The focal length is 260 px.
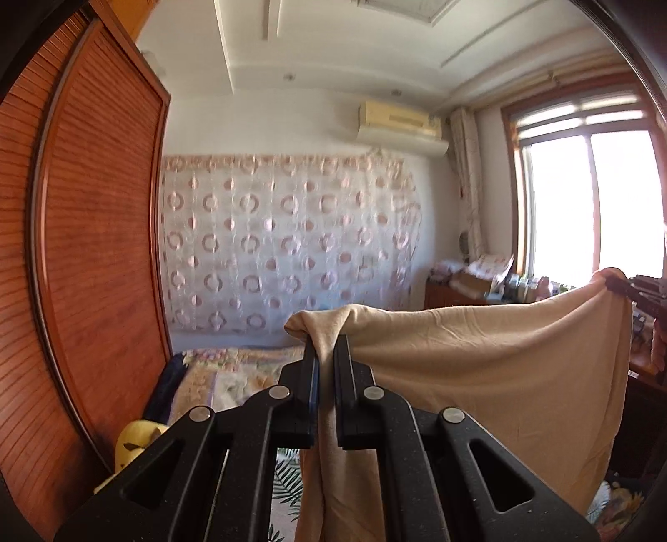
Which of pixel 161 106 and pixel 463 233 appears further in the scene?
pixel 463 233

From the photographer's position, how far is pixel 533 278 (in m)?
1.53

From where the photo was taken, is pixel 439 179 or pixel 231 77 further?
pixel 439 179

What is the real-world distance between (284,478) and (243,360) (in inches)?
37.02

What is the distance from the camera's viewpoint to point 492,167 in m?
1.71

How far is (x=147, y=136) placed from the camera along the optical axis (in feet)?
2.35

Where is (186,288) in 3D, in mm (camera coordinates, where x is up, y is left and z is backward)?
(-60, 1094, -1802)

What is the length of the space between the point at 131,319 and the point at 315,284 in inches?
58.60

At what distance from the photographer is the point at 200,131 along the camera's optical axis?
5.314 ft

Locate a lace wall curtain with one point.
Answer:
(288, 242)

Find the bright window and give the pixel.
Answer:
[584,200]

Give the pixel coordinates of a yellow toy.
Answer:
(134, 442)

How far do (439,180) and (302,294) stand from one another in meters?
1.63

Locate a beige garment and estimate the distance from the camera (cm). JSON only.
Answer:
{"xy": [480, 367], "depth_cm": 13.7}

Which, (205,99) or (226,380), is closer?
(226,380)

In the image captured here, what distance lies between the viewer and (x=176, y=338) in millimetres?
1821

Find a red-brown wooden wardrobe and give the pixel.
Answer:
(92, 234)

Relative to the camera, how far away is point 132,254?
0.74 meters

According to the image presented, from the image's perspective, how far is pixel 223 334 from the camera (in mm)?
1928

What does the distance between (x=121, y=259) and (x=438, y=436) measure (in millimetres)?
942

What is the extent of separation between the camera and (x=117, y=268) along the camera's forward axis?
63.6cm

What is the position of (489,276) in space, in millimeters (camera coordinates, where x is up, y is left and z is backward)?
(33, -1227, -1676)
